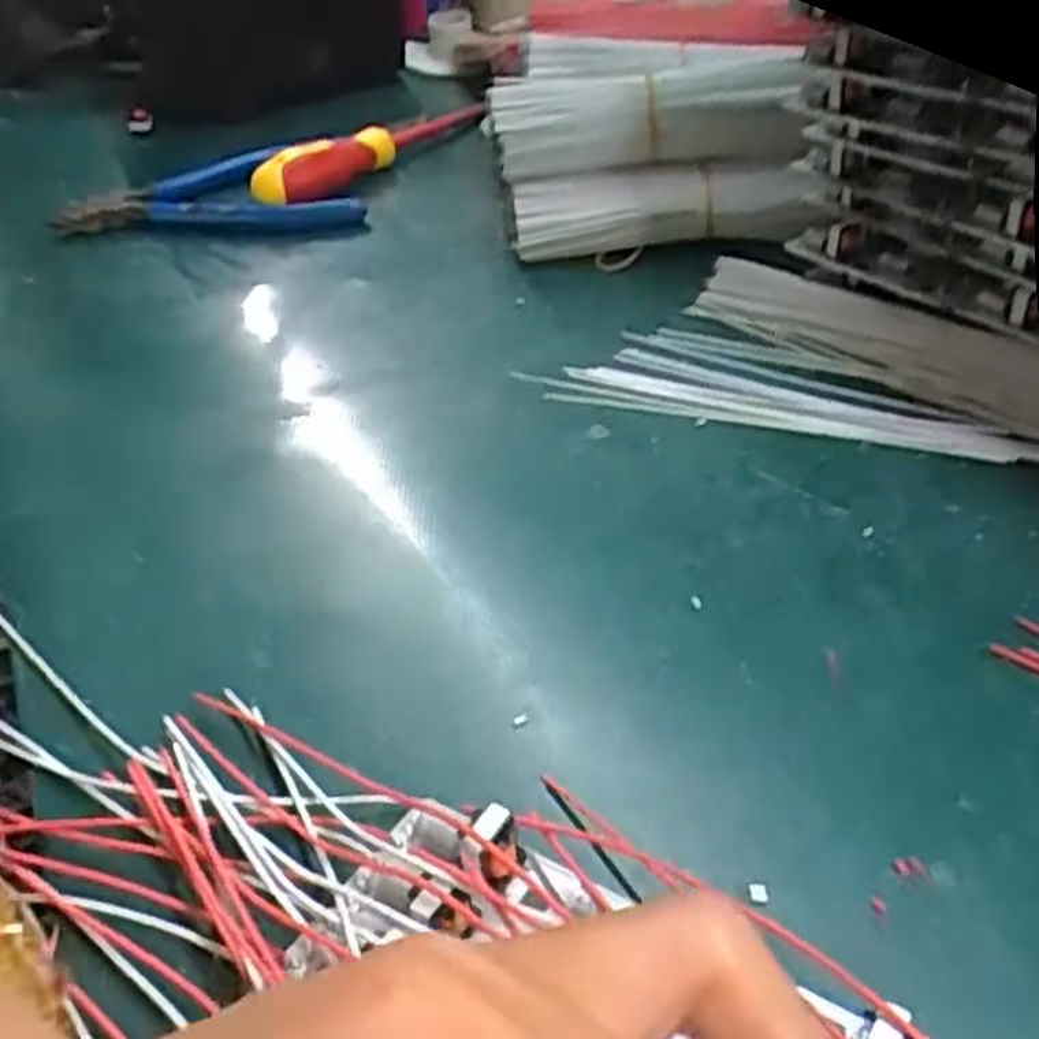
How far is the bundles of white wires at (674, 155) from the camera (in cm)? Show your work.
Endpoints: (500, 174), (808, 143)
Real size ≈ 12.1 cm
Size in pixels = √((808 − 500)² + (174 − 143)²) = 310 px
Focal length ≈ 1050 px
Distance = focal length × real size / size in pixels = 1050 × 12.1 / 310 = 41.0 cm
